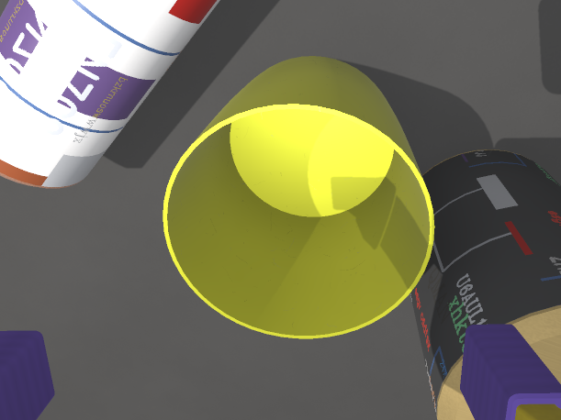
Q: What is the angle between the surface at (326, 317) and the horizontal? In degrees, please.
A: about 90 degrees
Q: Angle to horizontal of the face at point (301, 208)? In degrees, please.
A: about 0 degrees
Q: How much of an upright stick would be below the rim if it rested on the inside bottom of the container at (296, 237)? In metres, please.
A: about 0.077 m
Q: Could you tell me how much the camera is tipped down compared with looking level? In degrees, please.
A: about 61 degrees
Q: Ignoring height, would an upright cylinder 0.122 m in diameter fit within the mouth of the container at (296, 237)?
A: no
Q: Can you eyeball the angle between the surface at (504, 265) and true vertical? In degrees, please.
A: about 0 degrees
